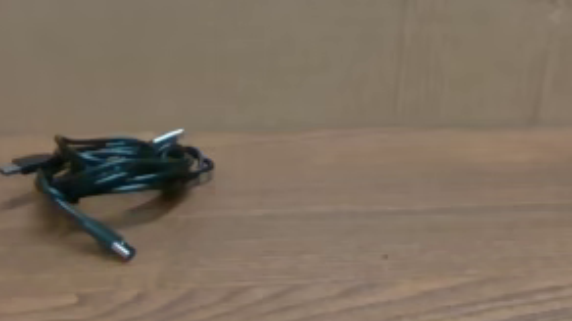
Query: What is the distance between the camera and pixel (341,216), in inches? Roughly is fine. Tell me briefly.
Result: The camera sees pixel (341,216) at a depth of 19 inches.
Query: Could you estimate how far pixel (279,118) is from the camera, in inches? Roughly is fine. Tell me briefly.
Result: The distance from the camera to pixel (279,118) is 24 inches.
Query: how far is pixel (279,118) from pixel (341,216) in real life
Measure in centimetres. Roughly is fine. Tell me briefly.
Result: The 3D distance between pixel (341,216) and pixel (279,118) comes to 17 centimetres.
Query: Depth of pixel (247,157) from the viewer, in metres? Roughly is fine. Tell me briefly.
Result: The range from the camera to pixel (247,157) is 0.57 metres.
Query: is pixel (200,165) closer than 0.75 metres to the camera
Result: Yes.
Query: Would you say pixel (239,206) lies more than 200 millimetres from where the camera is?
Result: Yes.
